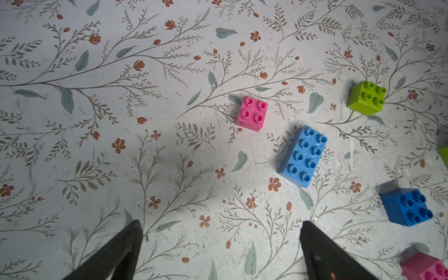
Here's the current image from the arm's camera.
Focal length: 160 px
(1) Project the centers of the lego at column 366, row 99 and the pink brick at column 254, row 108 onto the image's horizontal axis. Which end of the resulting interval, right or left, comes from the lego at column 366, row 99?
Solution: right
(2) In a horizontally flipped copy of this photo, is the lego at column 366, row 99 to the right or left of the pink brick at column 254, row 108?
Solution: left
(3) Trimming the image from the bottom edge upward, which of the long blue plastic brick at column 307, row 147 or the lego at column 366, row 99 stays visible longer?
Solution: the lego
